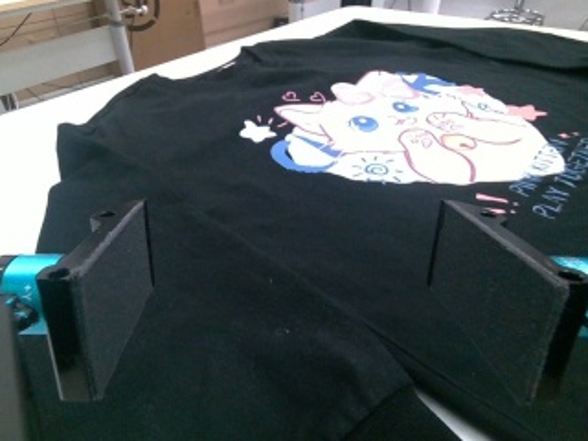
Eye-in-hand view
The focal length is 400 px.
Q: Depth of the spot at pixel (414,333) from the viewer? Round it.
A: 0.16 m
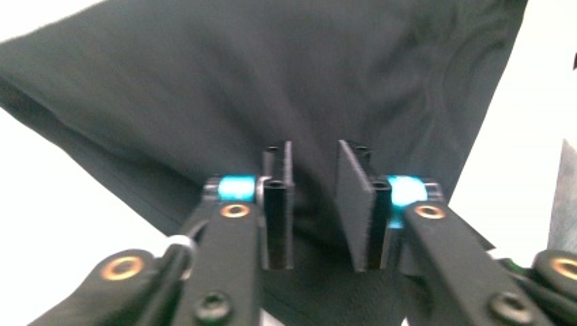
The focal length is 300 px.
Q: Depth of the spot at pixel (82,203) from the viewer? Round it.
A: 0.13 m
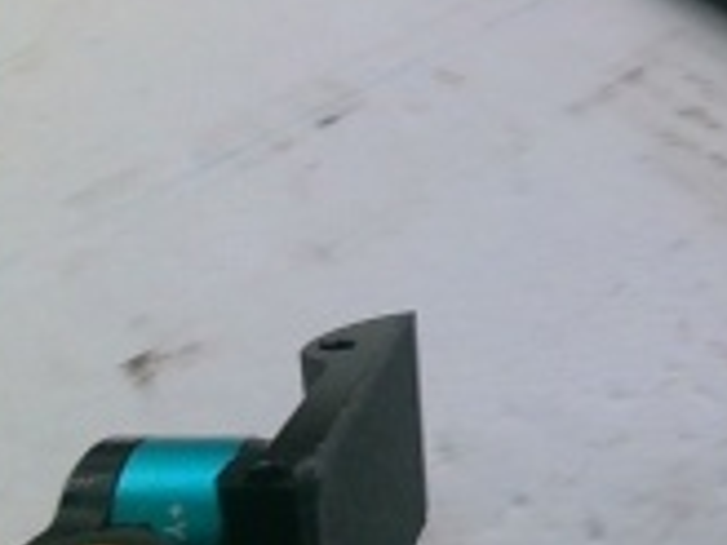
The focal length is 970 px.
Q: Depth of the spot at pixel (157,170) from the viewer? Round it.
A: 0.23 m
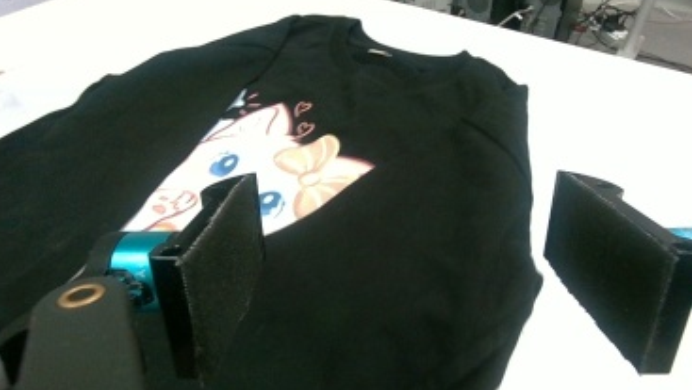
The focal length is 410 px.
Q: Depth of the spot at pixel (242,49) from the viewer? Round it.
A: 0.37 m
